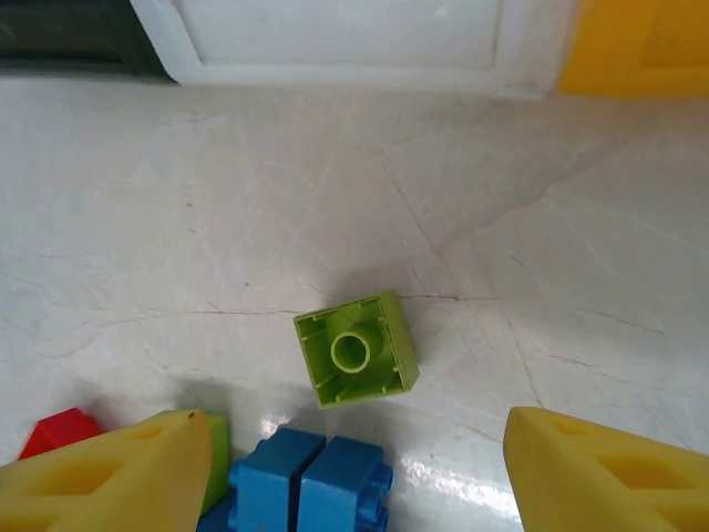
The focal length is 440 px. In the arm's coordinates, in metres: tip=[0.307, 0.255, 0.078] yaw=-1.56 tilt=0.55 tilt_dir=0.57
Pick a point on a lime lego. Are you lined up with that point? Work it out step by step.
Lime lego: pixel (357, 349)
Going straight down, the gripper lands at: (399, 379)
Offset right in the image ≈ -0.017 m
Offset up in the image ≈ 0.007 m
Image right, in the arm's axes = (cos(yaw), sin(yaw)) = (cos(-1.56), sin(-1.56)) = (0.011, -1.000)
Image up, in the arm's axes = (-sin(yaw), cos(yaw)) = (1.000, 0.011)
Move = offset right · image right + offset up · image up = -0.017 · (0.011, -1.000) + 0.007 · (1.000, 0.011) = (0.007, 0.017) m
New position = tip + move = (0.307, 0.255) + (0.007, 0.017) = (0.314, 0.272) m
Length of the move = √(0.007² + 0.017²) = 0.018 m
Lined up (within 0.02 m)? 0.018 < 0.02, so yes
